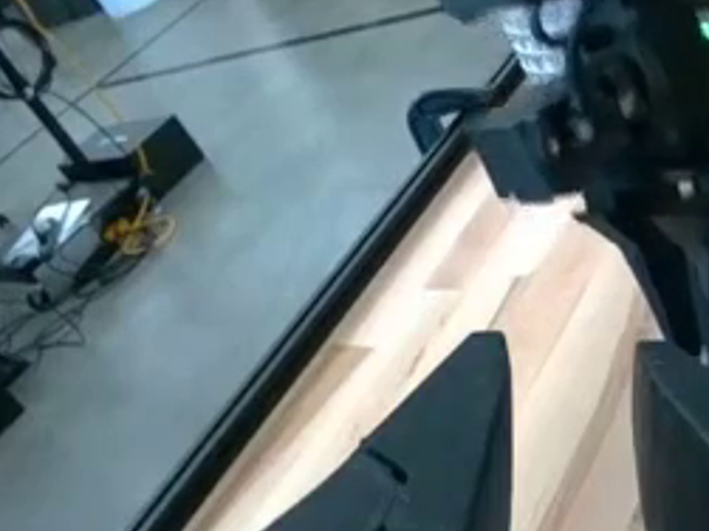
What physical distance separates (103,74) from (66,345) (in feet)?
8.45

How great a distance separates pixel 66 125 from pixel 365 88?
4.494ft

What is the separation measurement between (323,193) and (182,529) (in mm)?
2463

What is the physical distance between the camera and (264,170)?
3.40 metres

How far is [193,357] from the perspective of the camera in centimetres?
261.0

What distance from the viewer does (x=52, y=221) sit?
3611 mm

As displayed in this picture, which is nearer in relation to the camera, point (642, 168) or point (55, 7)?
point (642, 168)

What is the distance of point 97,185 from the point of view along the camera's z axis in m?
3.70

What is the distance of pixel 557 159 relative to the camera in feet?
1.03

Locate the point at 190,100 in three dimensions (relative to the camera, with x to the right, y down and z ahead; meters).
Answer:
(-0.760, -0.793, 4.491)

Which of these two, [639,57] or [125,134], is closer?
[639,57]

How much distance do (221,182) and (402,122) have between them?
0.78 metres

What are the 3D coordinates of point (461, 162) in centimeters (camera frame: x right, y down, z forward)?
(8.9, -8.4, 74.0)

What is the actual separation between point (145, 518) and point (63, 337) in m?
2.71

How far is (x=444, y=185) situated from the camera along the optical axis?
72.4 cm

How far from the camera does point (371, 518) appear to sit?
2.59 inches

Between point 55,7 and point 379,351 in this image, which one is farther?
point 55,7

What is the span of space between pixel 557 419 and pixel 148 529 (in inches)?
9.86

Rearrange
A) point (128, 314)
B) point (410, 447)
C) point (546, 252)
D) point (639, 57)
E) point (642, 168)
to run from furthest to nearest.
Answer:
1. point (128, 314)
2. point (546, 252)
3. point (642, 168)
4. point (639, 57)
5. point (410, 447)

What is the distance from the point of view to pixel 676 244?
14.58 inches

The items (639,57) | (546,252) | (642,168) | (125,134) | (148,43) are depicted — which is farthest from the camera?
(148,43)

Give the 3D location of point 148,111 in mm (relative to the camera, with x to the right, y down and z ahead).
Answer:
(-988, -761, 4654)

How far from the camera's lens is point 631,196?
359mm
